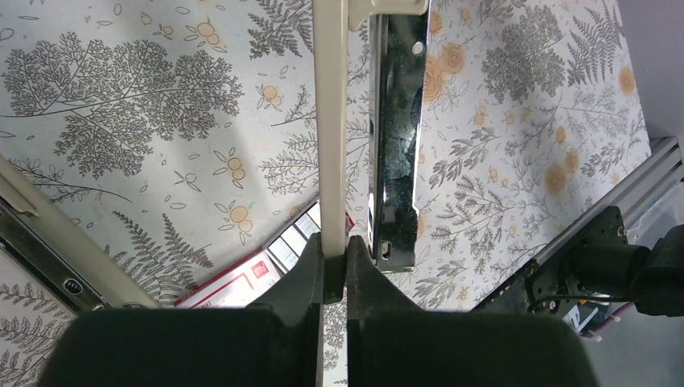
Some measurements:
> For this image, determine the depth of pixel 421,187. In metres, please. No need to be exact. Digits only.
0.33
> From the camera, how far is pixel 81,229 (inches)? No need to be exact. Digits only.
8
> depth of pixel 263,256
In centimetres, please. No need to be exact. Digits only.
25
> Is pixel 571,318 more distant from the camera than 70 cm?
no
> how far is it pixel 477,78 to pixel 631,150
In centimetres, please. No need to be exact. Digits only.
31
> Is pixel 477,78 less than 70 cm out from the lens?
yes
